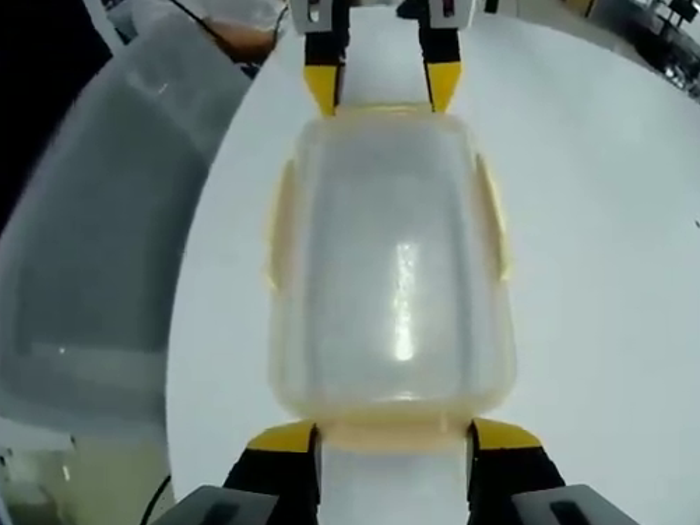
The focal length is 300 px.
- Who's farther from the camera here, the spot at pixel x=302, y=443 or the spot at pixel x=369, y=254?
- the spot at pixel x=369, y=254
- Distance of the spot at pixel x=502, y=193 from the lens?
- 22.1 cm
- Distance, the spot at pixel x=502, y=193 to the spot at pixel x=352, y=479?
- 25.0 cm
